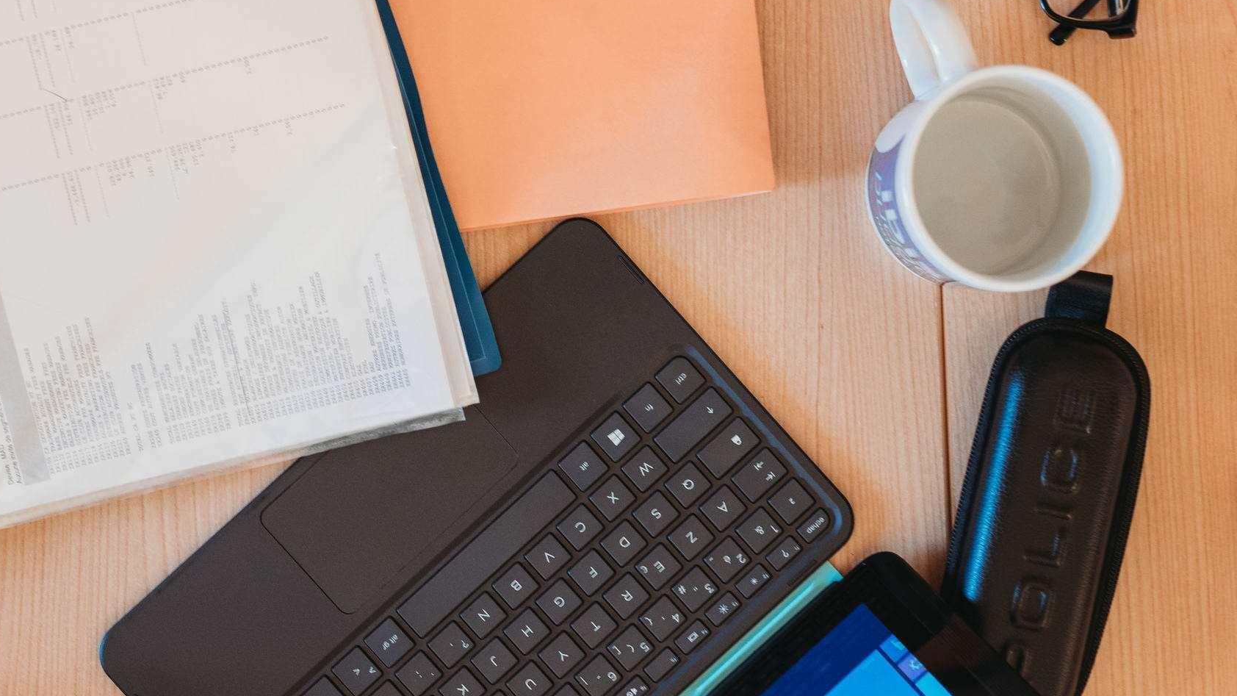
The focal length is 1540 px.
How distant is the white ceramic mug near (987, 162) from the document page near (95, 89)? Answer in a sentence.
It's about 332mm.
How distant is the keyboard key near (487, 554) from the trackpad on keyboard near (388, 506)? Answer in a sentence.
It's about 44mm.
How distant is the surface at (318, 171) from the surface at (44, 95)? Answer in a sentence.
It's about 101mm.
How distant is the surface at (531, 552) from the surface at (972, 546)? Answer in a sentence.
It's about 174mm.
